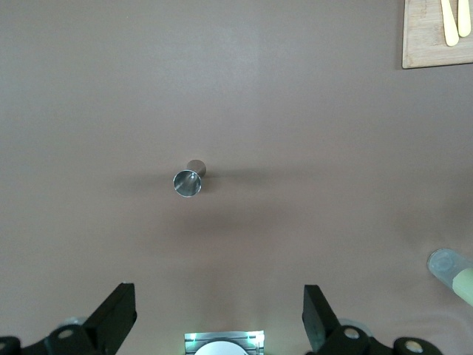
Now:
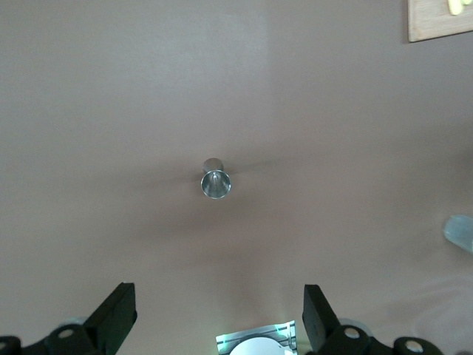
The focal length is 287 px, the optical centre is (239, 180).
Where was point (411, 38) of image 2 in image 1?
[403, 65]
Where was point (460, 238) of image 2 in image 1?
[443, 273]
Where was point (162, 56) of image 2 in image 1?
[158, 60]
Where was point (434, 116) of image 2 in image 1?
[424, 144]
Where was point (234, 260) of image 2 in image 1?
[209, 261]
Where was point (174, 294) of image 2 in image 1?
[149, 285]
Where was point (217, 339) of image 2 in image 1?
[185, 337]
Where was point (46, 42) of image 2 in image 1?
[58, 39]
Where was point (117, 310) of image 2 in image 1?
on the gripper
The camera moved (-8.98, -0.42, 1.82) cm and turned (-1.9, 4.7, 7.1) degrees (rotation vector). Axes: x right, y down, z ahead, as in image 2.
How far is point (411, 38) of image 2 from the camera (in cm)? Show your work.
Match in image 1: (403, 65)
Lens distortion: small
With the camera's turn undone = (403, 65) rotated by (1.9, -4.7, -7.1) degrees = (360, 41)
Shift in x = 360 - 411 = -51 px
Pixels from centre = 360 - 239 = 121 px
Depth = (focal length * move right - pixels from centre * move ahead) / shift = (287 * (-8.98) - 121 * 1.82) / (-51) = (-2577.26 - 220.22) / (-51) = -2797.48 / (-51) = 54.9 cm
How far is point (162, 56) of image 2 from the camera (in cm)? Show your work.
Match in image 1: (158, 60)
Lens distortion: small
With the camera's turn undone = (158, 60) rotated by (1.9, -4.7, -7.1) degrees = (115, 58)
Shift in x = 115 - 162 = -47 px
Pixels from centre = 115 - 239 = -124 px
Depth = (focal length * move right - pixels from centre * move ahead) / shift = (287 * (-8.98) - (-124) * 1.82) / (-47) = (-2577.26 - (-225.68)) / (-47) = -2351.58 / (-47) = 50.0 cm
